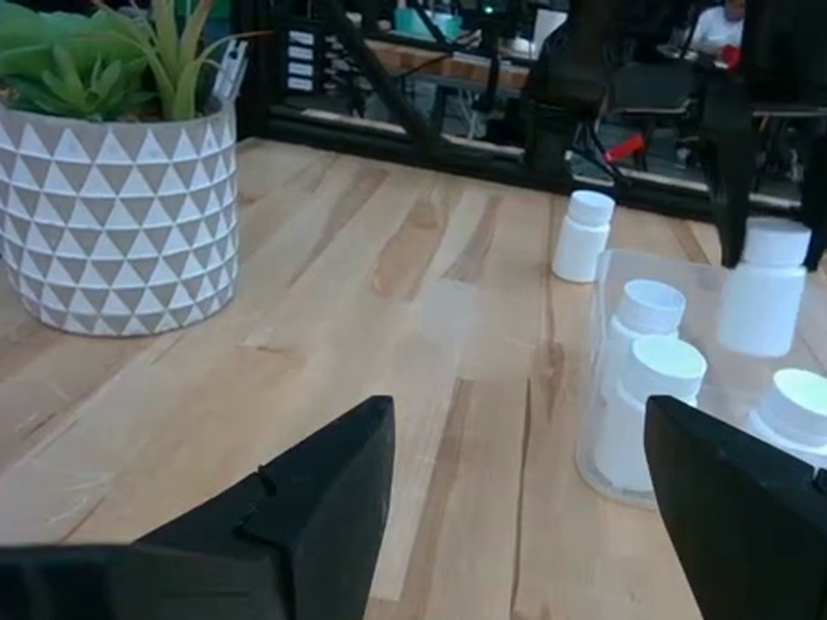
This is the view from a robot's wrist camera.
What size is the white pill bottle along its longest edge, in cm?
Approx. 7 cm.
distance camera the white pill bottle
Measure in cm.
Approx. 31 cm.
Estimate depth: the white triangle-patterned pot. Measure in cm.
Approx. 30 cm.
